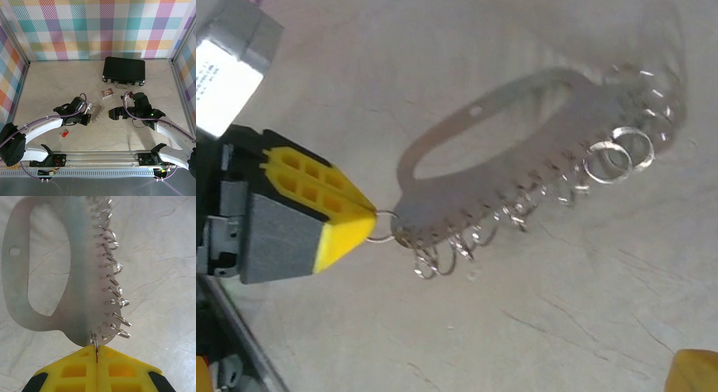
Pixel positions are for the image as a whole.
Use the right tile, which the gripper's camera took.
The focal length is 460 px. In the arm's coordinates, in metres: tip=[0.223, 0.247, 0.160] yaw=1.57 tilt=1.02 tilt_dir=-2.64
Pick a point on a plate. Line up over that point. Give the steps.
Plate: at (529, 160)
Spot straight below the gripper: (644, 383)
Offset right in the image ≈ -0.043 m
Offset up in the image ≈ 0.126 m
Image right, in the arm's axes = (cos(yaw), sin(yaw)) = (cos(1.57), sin(1.57)) = (0.001, 1.000)
Image up, in the arm's axes = (-sin(yaw), cos(yaw)) = (-1.000, 0.001)
Move = offset right × image right + offset up × image up = -0.043 × (0.001, 1.000) + 0.126 × (-1.000, 0.001) = (-0.126, -0.043) m
New position = tip + move = (0.223, 0.247) + (-0.126, -0.043) = (0.097, 0.204) m
Distance to move = √((-0.126)² + (-0.043)²) = 0.133 m
Lined up to begin with (within 0.02 m)? 0.133 ≥ 0.02, so no
